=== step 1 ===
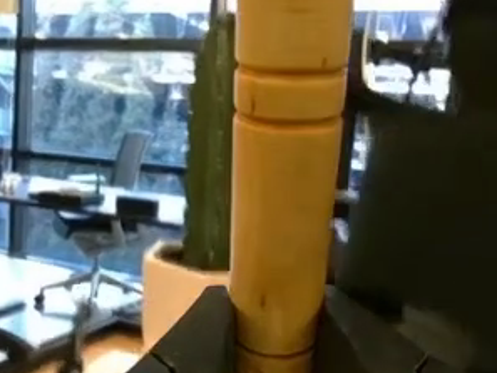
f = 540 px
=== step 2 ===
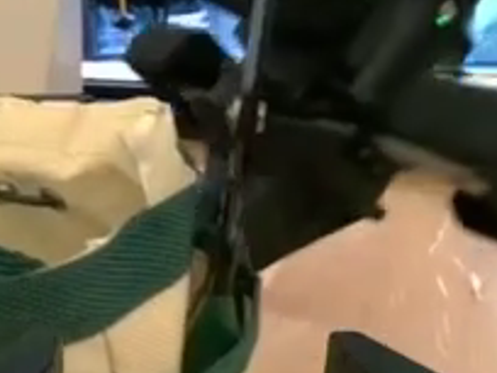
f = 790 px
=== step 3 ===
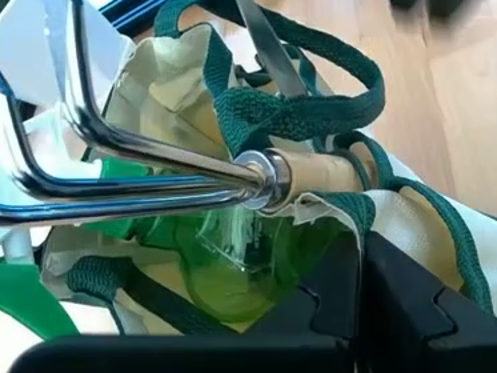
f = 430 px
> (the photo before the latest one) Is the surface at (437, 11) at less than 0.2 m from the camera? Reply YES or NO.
NO.
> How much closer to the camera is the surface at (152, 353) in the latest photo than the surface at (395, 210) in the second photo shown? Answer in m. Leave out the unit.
0.44
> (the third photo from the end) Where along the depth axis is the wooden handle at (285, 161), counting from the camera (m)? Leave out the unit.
0.09
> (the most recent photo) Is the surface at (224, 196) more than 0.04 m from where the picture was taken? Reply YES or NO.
YES.
